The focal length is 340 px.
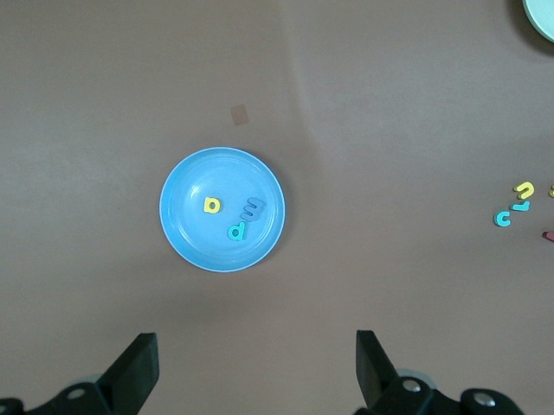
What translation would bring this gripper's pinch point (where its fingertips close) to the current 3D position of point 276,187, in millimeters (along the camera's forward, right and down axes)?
(362, 5, -100)

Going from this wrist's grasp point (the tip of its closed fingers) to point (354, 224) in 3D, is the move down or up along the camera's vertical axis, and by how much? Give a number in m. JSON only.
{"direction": "up", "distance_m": 0.041}

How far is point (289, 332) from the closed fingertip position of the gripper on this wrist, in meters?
0.43

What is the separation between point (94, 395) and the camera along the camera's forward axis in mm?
102

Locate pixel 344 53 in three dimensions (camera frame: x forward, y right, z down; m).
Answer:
(0.523, 0.101, -0.248)

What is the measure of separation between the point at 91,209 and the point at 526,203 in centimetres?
71.4

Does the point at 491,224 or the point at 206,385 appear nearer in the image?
the point at 491,224

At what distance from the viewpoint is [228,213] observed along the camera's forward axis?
0.55m

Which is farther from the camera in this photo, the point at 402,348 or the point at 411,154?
the point at 402,348

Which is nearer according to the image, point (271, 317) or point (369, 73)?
point (369, 73)

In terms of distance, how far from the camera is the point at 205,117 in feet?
1.76

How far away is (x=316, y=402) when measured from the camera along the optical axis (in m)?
0.59

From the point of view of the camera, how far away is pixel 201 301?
57.0cm

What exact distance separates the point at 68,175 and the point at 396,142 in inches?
21.23

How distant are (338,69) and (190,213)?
32.8 cm

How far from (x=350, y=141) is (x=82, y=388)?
1.628 ft

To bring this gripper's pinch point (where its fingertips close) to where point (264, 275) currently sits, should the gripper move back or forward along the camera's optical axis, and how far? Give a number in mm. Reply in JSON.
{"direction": "forward", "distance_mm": 399}

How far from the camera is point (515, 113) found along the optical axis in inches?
20.79

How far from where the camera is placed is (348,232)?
553 mm

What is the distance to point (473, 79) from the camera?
0.52 metres

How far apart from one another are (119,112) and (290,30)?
0.30 meters

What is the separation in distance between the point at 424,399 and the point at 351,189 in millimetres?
463

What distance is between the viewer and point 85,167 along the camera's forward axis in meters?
0.55

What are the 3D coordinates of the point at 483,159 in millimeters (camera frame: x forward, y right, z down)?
(537, 328, -84)

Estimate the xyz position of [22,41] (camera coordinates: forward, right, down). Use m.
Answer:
(0.528, -0.407, -0.270)
